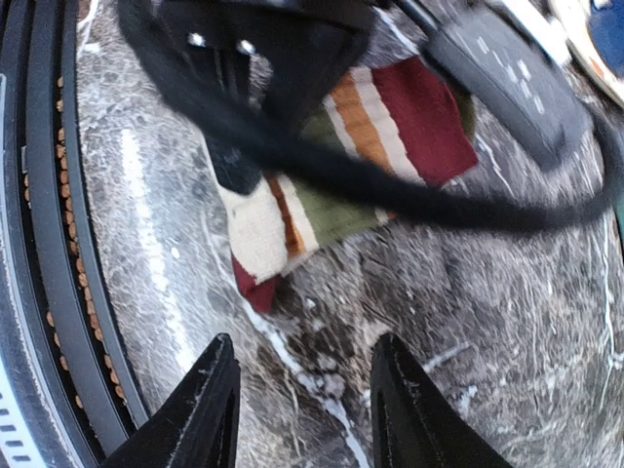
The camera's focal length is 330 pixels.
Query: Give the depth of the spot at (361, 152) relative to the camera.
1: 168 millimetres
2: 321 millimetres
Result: 1
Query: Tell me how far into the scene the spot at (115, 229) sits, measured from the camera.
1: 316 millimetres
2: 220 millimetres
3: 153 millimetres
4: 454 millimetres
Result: 3
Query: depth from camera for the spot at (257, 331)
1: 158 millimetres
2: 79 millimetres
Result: 1
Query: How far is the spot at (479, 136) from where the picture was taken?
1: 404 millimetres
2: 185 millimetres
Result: 2
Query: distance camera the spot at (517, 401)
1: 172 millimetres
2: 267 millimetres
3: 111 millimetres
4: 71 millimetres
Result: 1
